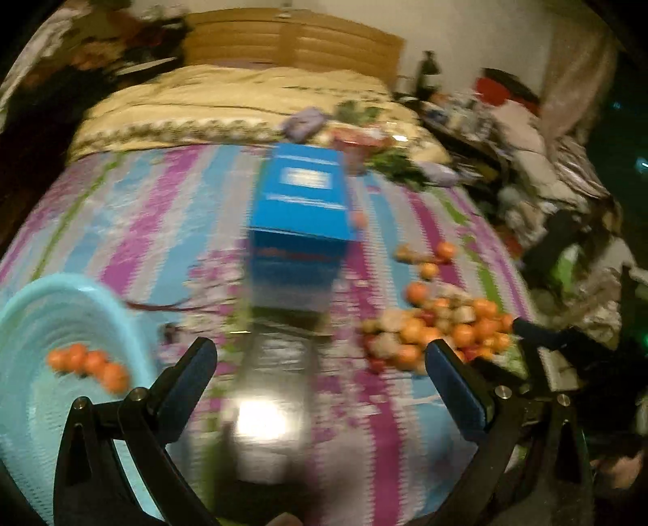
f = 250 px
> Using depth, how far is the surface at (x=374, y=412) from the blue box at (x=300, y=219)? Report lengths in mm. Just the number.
252
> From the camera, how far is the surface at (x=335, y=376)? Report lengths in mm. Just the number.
295
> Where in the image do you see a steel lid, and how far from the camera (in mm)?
no steel lid in view
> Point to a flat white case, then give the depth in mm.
can't see any flat white case
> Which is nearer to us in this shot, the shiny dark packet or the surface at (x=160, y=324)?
shiny dark packet
